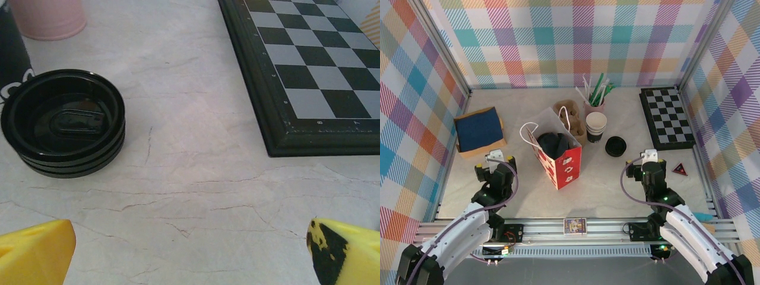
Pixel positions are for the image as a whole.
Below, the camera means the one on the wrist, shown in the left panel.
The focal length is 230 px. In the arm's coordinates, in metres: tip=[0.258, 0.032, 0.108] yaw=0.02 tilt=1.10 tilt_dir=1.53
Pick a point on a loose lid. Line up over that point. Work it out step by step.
Loose lid: at (63, 123)
Spot straight below the gripper: (174, 269)
Gap right in the image ≈ -0.100 m
Gap up in the image ≈ 0.105 m
Image right, in the arm's axes = (cos(yaw), sin(yaw)) = (cos(0.02), sin(0.02)) = (1.000, 0.020)
Image up, in the arm's axes = (-sin(yaw), cos(yaw)) = (-0.020, 1.000)
Move = gap right · image right + gap up · image up = -0.100 · (1.000, 0.020) + 0.105 · (-0.020, 1.000) = (-0.102, 0.103) m
Target = tip + move = (0.258, 0.032) + (-0.102, 0.103) = (0.156, 0.135) m
Length of the move = √((-0.102)² + 0.103²) = 0.145 m
Lined up before the move (within 0.02 m)? 0.145 ≥ 0.02, so no
